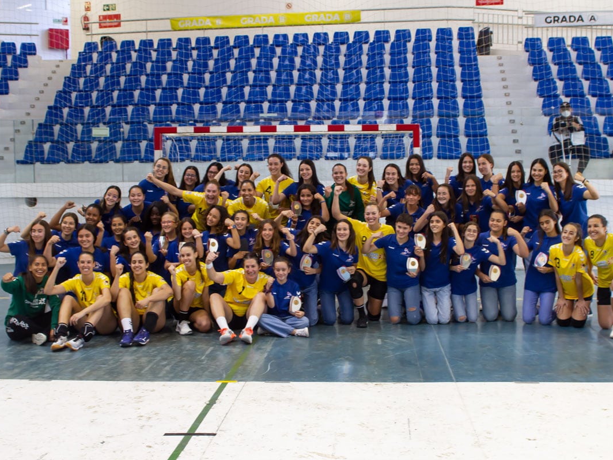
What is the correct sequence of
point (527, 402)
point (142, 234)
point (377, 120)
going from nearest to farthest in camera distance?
point (527, 402), point (142, 234), point (377, 120)

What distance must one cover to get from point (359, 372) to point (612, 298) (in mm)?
2818

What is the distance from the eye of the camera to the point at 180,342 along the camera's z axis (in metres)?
5.60

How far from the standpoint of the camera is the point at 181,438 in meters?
3.46

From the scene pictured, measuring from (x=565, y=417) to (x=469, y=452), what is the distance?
0.86 m

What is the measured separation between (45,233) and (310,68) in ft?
29.5

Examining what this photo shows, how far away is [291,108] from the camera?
12521mm

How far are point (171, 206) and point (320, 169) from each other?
351 cm

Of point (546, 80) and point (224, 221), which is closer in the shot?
point (224, 221)

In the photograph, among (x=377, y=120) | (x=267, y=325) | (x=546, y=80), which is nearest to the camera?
(x=267, y=325)

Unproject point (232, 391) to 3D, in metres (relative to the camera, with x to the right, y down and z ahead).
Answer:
(-0.54, 1.17, 4.23)

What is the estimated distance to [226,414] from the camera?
150 inches

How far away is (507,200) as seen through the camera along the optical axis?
6616 mm

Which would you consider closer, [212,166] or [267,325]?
[267,325]

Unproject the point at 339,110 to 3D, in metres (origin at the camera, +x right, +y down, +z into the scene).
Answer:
(0.71, -2.54, 12.29)

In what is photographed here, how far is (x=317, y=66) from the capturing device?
1373cm

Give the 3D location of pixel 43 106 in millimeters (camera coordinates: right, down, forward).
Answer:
(-6525, -3054, 14533)

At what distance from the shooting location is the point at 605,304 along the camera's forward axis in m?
5.73

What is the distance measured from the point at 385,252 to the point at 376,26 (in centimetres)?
1169

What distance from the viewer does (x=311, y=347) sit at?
5364 mm

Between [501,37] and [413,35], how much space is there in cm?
259

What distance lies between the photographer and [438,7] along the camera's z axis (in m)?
15.4
